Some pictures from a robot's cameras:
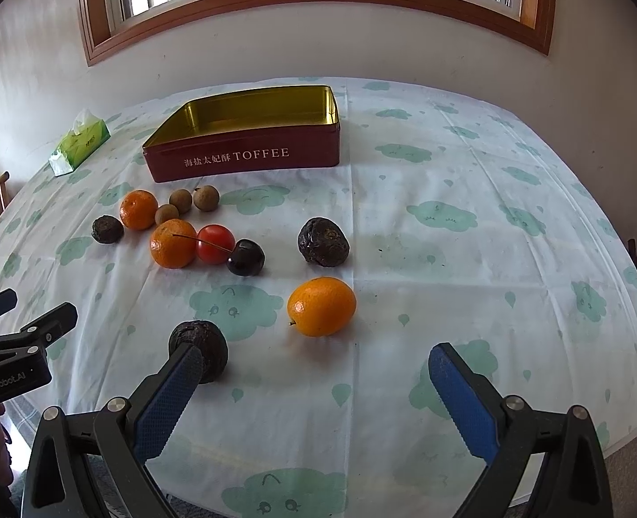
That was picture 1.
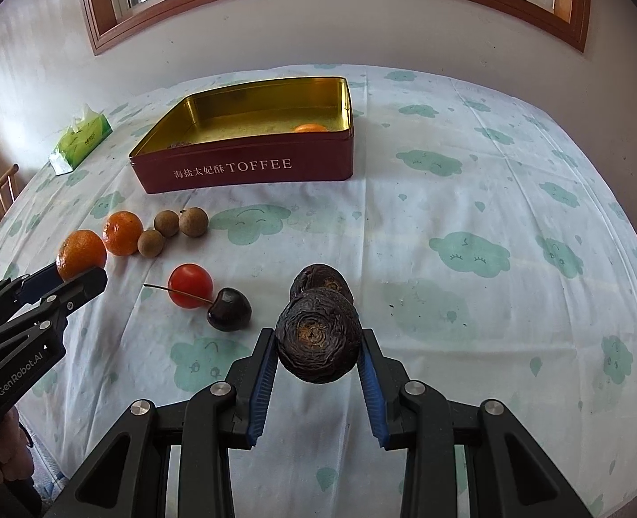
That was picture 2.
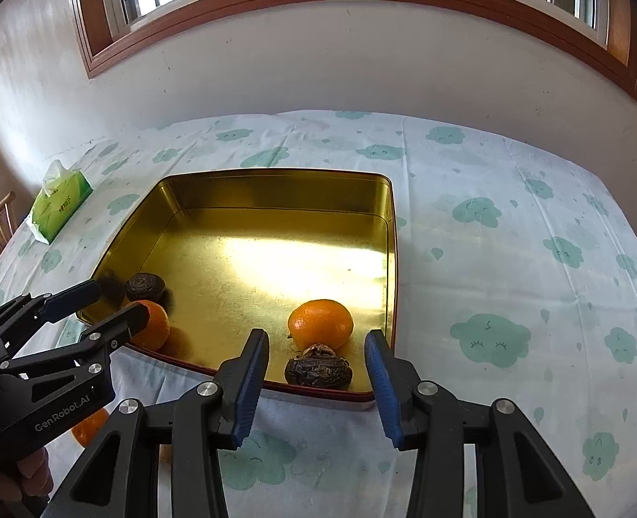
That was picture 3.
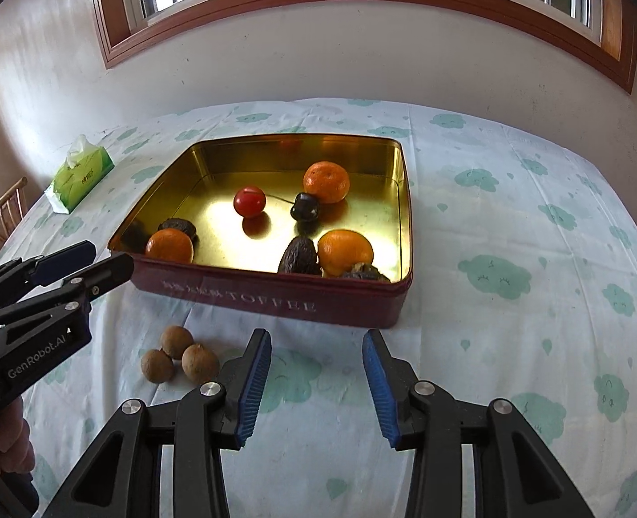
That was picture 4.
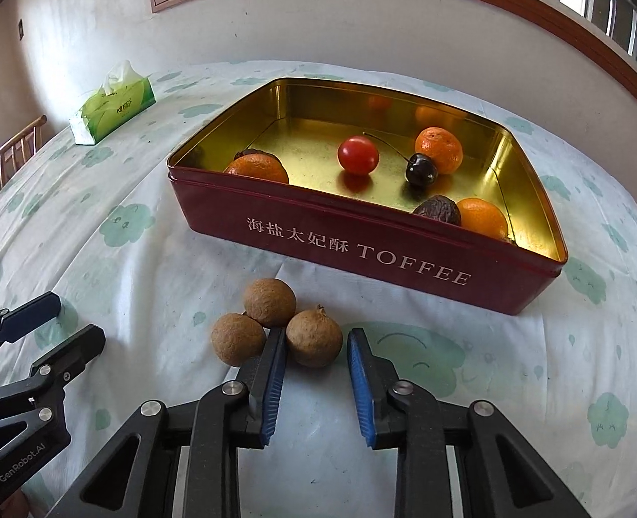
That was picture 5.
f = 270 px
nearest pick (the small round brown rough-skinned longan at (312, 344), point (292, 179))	The small round brown rough-skinned longan at (312, 344).
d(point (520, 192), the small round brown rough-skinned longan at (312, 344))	190 mm.
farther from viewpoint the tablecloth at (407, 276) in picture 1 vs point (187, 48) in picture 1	Point (187, 48) in picture 1.
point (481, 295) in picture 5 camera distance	131 mm.
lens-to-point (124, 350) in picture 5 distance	117 mm.
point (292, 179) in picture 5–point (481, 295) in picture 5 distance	154 mm.
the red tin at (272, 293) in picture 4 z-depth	164 mm.
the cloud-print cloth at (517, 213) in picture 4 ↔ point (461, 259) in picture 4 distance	116 mm.
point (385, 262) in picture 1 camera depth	205 mm.
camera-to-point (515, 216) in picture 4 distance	238 mm.
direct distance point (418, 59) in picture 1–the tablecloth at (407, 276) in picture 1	704 mm.
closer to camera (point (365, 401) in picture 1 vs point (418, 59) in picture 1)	Point (365, 401) in picture 1.
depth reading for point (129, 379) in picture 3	166 mm.
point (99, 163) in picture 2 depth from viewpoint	339 mm.
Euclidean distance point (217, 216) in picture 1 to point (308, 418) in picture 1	190 mm.
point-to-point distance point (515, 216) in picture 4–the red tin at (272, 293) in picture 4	261 mm.
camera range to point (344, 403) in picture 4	146 mm.
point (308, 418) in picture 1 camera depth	135 mm.
